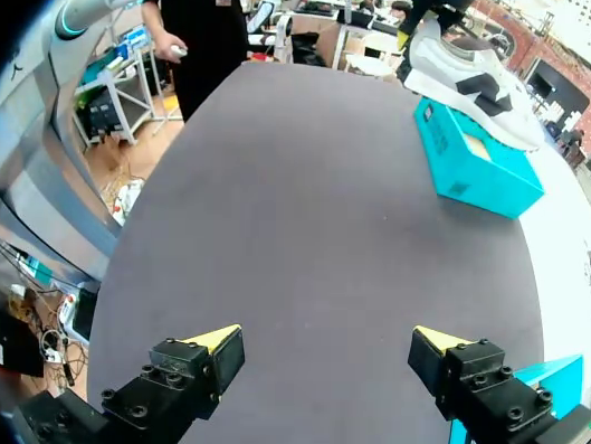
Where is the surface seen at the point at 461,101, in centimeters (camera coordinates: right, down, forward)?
(23.4, -18.8, 24.9)

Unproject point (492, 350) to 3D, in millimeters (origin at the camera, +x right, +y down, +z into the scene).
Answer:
(68, 44, 51)

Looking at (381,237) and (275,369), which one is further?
(381,237)

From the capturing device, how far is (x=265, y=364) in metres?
0.28

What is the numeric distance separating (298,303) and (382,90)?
0.79m

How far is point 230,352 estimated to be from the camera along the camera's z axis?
0.09 metres

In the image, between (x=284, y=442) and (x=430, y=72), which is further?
(x=430, y=72)

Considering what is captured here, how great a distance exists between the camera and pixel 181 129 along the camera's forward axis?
1.766ft

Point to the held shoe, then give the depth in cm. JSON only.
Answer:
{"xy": [461, 71], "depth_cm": 21.3}

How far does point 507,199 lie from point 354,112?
1.573 ft

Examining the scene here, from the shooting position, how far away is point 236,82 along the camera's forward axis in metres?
0.68

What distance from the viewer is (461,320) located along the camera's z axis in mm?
313

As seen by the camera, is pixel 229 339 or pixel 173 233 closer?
pixel 229 339

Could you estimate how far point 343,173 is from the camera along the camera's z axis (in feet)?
1.54

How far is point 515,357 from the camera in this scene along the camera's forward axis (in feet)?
0.85

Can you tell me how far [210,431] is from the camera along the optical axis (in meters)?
0.22

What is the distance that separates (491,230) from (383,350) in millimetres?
406

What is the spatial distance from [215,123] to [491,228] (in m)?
0.74
